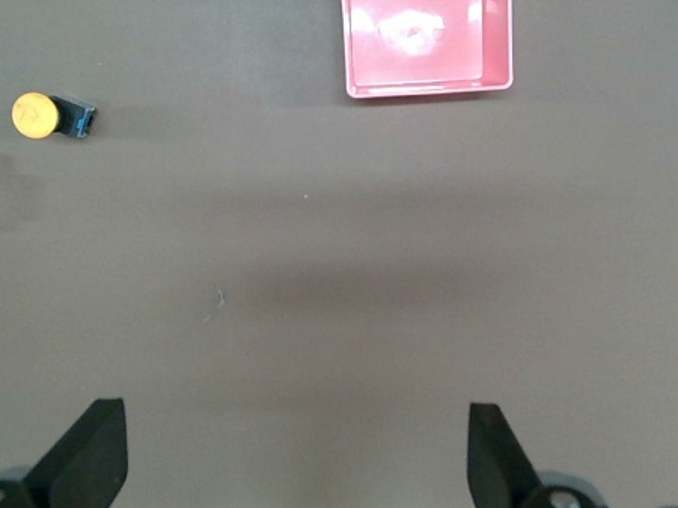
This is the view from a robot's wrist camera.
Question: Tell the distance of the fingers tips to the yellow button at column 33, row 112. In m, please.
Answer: 0.439 m.

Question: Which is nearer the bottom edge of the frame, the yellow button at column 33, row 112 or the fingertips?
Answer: The fingertips.

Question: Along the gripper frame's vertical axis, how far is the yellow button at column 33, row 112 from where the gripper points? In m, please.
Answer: Up 0.100 m.

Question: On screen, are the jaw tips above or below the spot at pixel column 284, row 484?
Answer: Above.

